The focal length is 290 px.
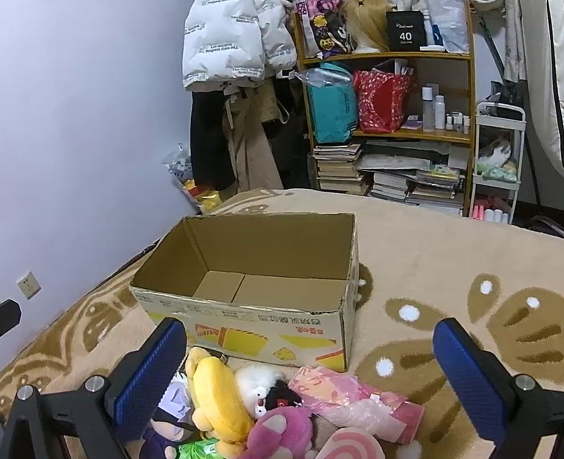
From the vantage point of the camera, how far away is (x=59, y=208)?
970mm

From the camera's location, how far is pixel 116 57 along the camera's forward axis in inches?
39.36

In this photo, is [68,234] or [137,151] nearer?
[68,234]

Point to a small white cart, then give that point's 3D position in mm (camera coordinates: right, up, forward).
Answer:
[499,158], at (818, 278, 870)

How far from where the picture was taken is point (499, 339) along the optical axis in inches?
10.16

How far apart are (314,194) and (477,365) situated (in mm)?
650

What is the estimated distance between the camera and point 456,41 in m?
0.745

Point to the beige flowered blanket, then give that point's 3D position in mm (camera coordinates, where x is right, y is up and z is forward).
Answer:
[524, 329], at (296, -124, 255)

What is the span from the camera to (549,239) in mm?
383

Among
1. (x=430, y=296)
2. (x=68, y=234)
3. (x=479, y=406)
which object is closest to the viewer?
(x=479, y=406)

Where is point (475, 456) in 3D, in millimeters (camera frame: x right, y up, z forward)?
(172, -211, 164)

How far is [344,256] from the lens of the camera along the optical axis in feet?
1.224

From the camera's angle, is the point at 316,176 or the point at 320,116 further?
the point at 316,176

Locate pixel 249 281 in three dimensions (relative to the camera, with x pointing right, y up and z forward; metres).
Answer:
(-0.049, -0.077, 0.437)

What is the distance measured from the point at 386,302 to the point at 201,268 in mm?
284

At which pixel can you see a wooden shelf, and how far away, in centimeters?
(414,134), 102.3 centimeters

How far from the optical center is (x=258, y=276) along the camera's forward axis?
44.1cm

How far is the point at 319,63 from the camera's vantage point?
3.506 ft

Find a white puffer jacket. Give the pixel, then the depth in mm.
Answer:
(224,14), 825 mm

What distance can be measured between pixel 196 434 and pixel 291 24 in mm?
1297

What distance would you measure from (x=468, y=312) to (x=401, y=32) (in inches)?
39.97
